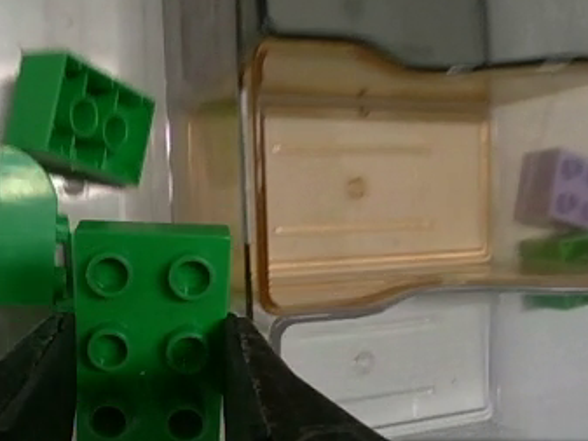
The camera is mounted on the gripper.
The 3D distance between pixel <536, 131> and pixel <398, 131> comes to 5.8 centimeters.
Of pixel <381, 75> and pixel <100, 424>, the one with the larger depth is pixel <381, 75>.
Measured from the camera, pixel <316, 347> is 28.6 centimeters away.
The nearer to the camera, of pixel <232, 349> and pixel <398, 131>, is pixel <232, 349>.
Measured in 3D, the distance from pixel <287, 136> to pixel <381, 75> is 4.6 centimeters.
